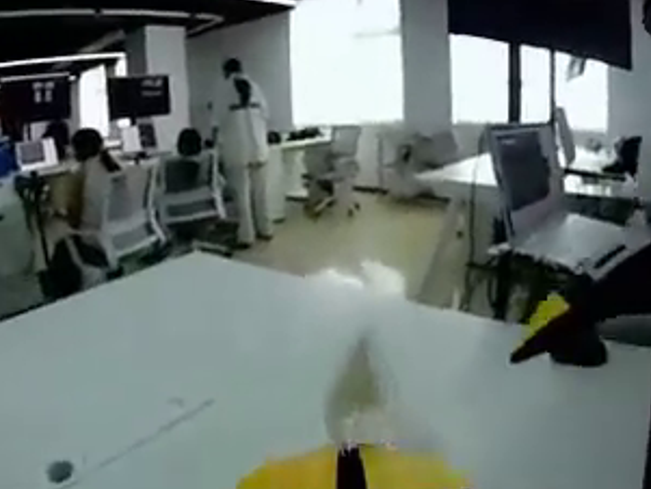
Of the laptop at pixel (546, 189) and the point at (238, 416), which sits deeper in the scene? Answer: laptop at pixel (546, 189)
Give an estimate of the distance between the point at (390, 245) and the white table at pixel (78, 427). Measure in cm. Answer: 329
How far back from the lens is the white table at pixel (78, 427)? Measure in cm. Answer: 56
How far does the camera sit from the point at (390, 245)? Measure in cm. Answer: 371
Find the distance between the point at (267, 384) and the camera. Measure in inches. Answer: 26
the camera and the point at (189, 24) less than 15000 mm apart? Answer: Yes
